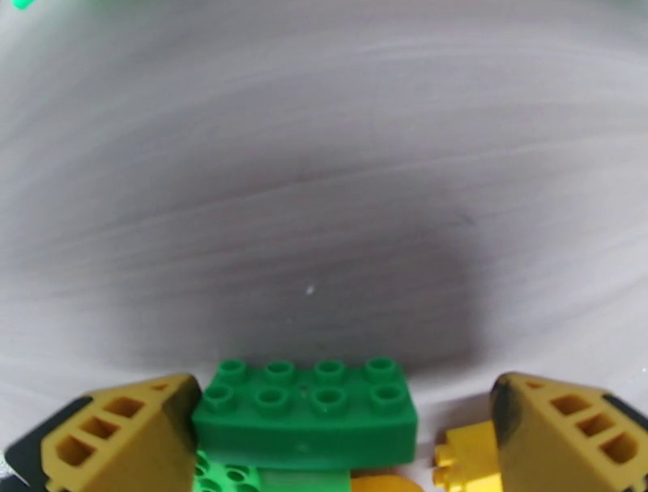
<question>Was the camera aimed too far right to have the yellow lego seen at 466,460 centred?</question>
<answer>no</answer>
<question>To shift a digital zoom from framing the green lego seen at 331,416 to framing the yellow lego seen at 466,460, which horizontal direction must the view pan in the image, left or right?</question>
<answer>right</answer>
